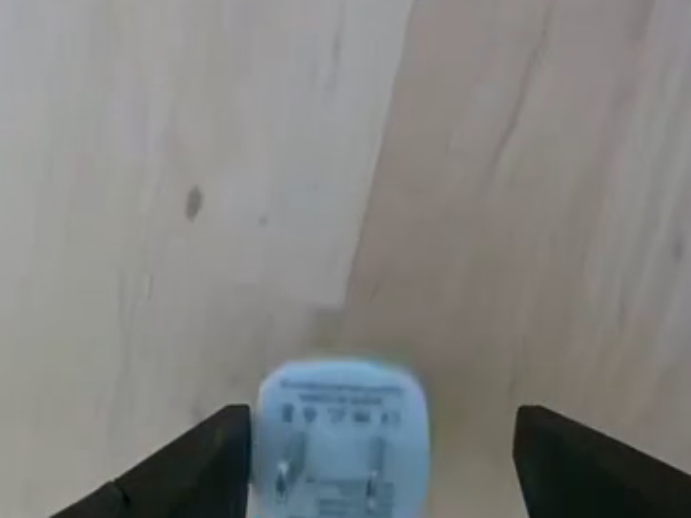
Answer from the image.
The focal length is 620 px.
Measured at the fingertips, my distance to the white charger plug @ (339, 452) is 1cm.
